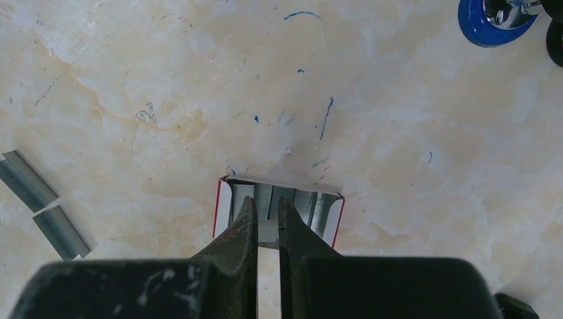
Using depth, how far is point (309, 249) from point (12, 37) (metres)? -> Roughly 0.19 m
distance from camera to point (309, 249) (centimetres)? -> Roughly 8 cm
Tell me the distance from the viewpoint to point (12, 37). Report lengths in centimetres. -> Roughly 15 cm
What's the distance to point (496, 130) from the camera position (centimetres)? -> Roughly 17 cm
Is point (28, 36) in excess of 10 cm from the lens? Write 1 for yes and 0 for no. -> 1
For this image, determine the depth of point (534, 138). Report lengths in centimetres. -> Roughly 17 cm
